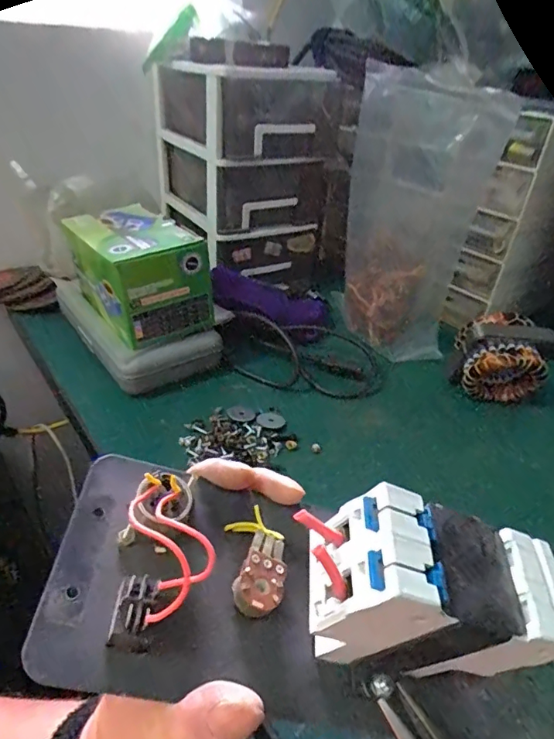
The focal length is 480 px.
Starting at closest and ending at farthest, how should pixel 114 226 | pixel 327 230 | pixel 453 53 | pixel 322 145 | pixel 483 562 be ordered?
1. pixel 483 562
2. pixel 114 226
3. pixel 453 53
4. pixel 322 145
5. pixel 327 230

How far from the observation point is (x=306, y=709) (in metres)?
0.17

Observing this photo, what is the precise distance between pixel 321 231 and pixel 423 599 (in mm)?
691

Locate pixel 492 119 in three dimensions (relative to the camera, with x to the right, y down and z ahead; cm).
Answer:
(20.2, -23.5, 46.9)

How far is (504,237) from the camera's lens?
63.1 cm

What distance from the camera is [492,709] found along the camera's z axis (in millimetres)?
291

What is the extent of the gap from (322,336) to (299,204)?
0.719 feet

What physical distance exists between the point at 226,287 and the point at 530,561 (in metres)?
0.52

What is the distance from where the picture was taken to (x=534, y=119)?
0.55m

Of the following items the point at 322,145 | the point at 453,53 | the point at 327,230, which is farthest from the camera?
the point at 327,230

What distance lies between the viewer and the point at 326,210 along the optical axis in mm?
752

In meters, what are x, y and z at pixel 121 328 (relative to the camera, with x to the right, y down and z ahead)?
(-0.165, -0.043, 0.507)

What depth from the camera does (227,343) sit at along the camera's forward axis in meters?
0.57

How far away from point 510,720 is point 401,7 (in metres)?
0.74

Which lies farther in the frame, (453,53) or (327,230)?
(327,230)

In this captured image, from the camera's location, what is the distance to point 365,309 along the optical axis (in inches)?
25.89

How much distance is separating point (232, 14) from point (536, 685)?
33.22 inches

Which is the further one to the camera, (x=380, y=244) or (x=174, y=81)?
(x=174, y=81)

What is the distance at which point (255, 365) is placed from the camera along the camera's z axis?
0.58 metres

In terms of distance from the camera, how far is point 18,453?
2.706ft

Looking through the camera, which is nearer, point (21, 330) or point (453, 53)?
point (453, 53)

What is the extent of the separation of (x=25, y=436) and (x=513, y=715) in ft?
2.58

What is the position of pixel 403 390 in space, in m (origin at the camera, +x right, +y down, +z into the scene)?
(0.147, 0.025, 0.568)
